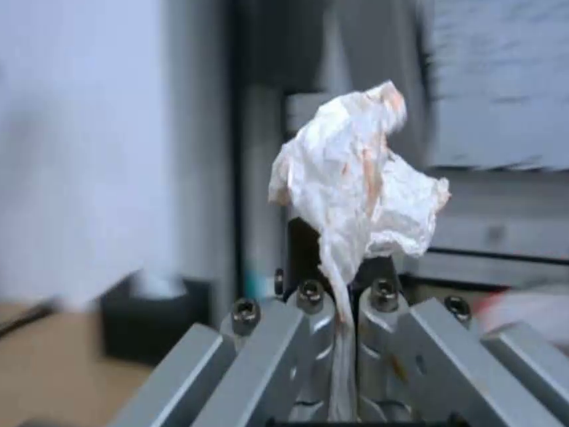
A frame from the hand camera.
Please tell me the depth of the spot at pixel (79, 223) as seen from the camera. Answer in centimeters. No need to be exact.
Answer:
The depth is 73 centimeters.
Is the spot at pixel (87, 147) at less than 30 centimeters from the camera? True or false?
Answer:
false
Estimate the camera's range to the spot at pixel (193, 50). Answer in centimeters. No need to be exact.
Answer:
Maybe 81 centimeters.
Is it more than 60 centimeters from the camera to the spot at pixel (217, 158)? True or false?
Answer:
true
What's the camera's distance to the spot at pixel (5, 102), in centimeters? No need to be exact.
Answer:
71 centimeters, roughly.
